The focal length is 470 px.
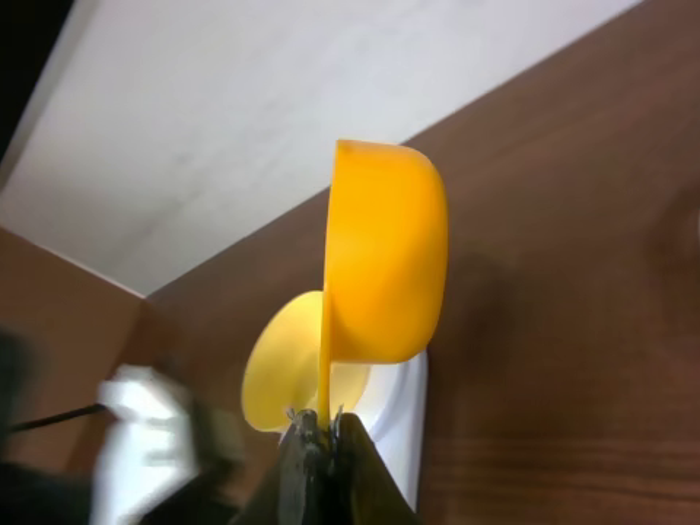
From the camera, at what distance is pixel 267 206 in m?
0.768

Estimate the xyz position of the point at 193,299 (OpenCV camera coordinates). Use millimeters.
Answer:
(-293, 69, 876)

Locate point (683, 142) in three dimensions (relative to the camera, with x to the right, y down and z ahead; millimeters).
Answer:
(229, -83, 330)

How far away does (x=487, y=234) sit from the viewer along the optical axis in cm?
41.9

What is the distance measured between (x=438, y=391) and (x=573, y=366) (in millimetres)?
103

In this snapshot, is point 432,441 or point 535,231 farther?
point 535,231

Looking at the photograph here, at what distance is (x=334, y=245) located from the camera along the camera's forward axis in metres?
0.098

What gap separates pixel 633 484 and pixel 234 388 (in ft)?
1.494

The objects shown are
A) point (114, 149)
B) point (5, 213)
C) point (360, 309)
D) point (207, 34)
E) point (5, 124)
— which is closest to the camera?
point (360, 309)

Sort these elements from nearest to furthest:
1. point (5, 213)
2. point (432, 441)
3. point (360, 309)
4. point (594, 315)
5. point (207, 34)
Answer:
point (360, 309)
point (594, 315)
point (432, 441)
point (207, 34)
point (5, 213)

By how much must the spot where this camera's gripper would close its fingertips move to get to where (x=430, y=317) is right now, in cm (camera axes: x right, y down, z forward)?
(2.2, -2.2, 1.3)

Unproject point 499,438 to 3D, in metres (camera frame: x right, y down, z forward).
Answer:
(0.097, 0.115, 0.311)

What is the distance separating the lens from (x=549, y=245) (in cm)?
36.4

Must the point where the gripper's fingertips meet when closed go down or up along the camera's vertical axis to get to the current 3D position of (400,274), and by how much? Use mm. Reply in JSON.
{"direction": "up", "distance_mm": 32}

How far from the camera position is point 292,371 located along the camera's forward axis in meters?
0.424

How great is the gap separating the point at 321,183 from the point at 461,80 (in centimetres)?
25.3

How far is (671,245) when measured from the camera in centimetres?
29.7

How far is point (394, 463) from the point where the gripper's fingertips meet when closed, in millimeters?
260

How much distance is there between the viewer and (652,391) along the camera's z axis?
26.2 cm

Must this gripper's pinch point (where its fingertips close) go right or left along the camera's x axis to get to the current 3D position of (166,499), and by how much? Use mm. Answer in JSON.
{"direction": "left", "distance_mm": 85}

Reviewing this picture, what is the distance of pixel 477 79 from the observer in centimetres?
52.6

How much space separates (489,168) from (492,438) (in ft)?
0.851

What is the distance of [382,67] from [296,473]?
0.534m

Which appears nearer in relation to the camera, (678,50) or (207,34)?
(678,50)

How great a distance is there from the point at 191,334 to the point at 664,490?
69.7 cm

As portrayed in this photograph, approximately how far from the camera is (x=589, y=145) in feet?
1.278
